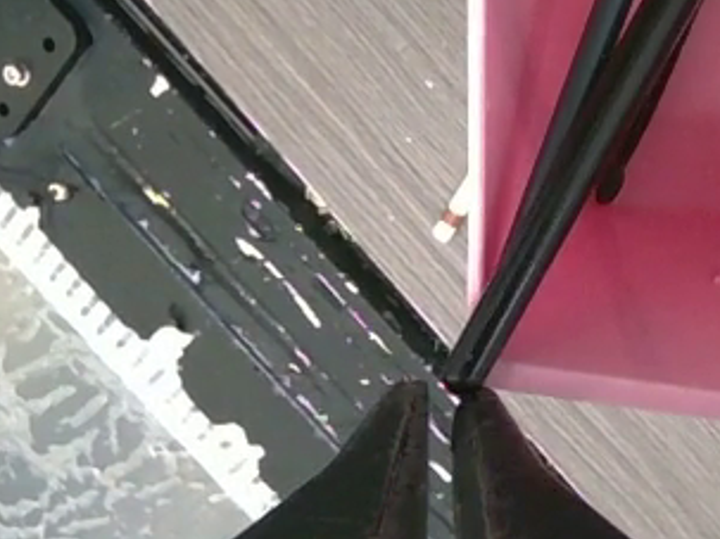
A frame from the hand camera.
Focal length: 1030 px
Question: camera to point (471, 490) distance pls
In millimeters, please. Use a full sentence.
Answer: Point (471, 490) is at a depth of 103 mm.

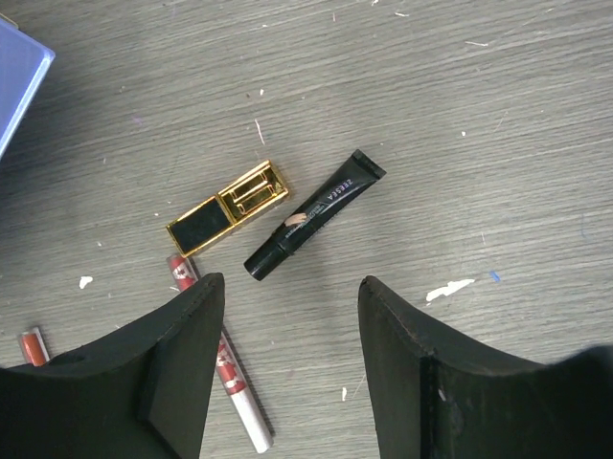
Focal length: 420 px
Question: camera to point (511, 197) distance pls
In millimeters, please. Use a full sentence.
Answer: Point (511, 197) is at a depth of 243 mm.

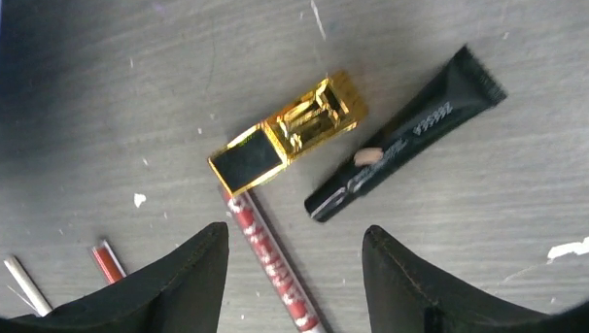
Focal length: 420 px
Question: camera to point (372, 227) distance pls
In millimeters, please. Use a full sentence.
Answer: Point (372, 227) is at a depth of 146 mm.

